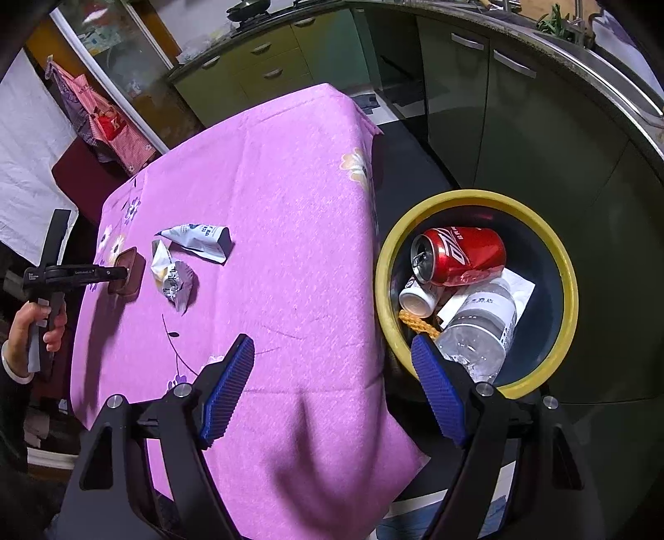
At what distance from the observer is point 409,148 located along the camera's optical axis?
1.205m

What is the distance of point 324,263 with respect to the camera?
0.730 feet

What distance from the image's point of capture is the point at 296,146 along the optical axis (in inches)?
11.80

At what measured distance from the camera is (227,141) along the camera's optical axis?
1.158 feet

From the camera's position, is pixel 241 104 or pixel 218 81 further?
pixel 241 104

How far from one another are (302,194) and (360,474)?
0.866ft

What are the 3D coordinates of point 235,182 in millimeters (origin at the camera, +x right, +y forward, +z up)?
(-125, 307, 122)

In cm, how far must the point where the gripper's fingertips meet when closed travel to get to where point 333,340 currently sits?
6.5

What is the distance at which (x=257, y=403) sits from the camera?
0.614ft

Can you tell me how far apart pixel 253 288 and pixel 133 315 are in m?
0.211

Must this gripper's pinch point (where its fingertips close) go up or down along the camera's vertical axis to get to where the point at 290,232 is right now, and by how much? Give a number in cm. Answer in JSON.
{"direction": "up", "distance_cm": 7.7}

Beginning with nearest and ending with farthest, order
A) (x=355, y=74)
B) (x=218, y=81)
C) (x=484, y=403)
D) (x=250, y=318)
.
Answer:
(x=484, y=403) → (x=250, y=318) → (x=218, y=81) → (x=355, y=74)

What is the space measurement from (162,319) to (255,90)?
1.770 metres

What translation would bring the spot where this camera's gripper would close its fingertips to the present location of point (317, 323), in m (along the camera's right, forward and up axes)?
(-0.011, 0.073, -0.002)

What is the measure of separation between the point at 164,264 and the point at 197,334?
0.083m

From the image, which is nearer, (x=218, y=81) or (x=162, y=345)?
(x=162, y=345)

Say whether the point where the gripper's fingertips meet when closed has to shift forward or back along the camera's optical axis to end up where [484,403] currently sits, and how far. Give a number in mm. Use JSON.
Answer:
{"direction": "back", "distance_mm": 68}

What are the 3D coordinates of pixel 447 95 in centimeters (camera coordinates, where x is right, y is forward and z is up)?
(41.2, 67.0, 62.7)

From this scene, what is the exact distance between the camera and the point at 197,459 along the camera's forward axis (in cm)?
4.4

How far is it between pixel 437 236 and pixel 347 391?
0.180m

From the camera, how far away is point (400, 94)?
3.607 ft

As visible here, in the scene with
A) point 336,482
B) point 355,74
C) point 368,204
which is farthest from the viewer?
point 355,74

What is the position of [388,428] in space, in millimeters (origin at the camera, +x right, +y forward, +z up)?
(59, 223, -156)

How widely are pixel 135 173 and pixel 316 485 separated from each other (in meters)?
1.554

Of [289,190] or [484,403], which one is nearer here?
[484,403]

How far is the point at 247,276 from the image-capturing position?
240 millimetres

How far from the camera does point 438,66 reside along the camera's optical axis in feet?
1.986
